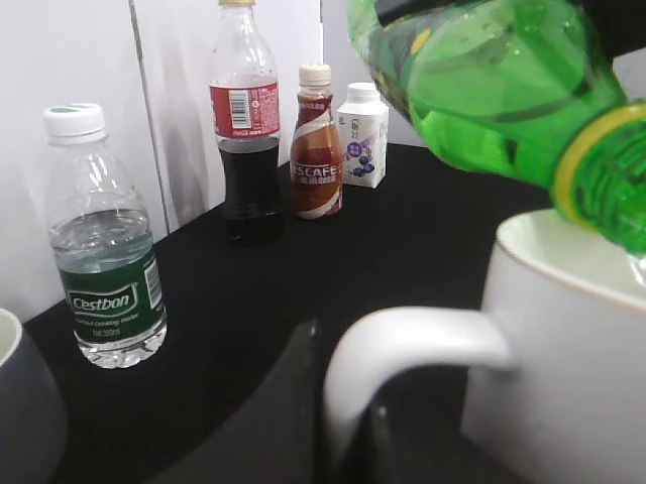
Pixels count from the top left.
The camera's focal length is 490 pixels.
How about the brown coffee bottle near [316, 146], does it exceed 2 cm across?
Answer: yep
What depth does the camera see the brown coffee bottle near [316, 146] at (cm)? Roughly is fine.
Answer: 53
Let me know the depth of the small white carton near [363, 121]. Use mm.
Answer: 616
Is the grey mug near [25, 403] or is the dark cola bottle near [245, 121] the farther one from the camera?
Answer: dark cola bottle
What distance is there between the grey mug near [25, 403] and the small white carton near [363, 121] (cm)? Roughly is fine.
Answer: 47
